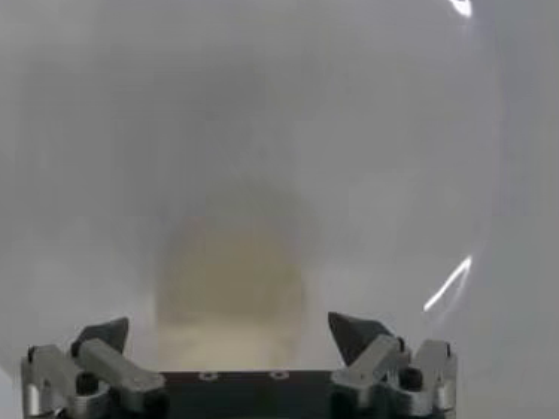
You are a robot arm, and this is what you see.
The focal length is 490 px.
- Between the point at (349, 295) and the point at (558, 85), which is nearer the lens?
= point at (349, 295)
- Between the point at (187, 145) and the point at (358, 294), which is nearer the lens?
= point at (187, 145)
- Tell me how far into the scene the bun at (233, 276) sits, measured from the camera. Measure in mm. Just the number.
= 263
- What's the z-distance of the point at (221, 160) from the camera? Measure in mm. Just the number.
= 258
